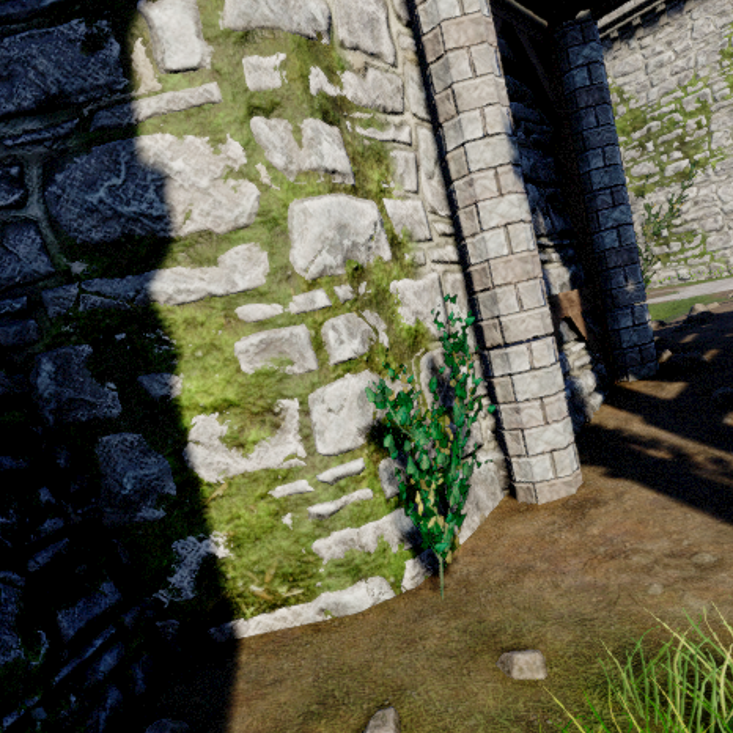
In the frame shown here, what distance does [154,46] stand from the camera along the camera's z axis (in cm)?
335

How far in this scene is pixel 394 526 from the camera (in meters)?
3.70

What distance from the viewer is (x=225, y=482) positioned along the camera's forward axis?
3451mm

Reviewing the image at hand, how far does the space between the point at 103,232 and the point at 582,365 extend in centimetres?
521

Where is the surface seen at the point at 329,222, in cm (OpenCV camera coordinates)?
(-28, -101, 363)

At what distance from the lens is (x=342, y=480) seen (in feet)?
11.6

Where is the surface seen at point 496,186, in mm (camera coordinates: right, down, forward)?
(1064, -1492, 4417)

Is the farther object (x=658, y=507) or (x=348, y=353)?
(x=658, y=507)

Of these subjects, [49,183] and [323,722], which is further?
[49,183]

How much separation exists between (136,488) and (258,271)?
1760 millimetres

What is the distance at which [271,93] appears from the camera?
11.5ft

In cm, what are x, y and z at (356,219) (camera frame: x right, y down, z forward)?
(-9, -108, 382)

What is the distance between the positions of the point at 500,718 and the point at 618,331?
5439mm

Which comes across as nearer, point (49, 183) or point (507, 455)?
point (49, 183)

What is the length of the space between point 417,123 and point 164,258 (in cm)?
257

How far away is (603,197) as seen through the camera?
260 inches

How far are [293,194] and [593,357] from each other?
14.9ft

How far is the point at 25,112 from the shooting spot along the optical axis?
3.31m

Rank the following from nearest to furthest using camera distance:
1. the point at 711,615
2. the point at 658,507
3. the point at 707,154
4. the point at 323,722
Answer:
the point at 323,722 → the point at 711,615 → the point at 658,507 → the point at 707,154

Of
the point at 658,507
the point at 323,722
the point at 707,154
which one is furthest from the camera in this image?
the point at 707,154

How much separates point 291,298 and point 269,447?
1.05 metres

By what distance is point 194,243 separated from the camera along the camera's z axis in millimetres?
3394

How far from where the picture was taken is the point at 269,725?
2.54 m
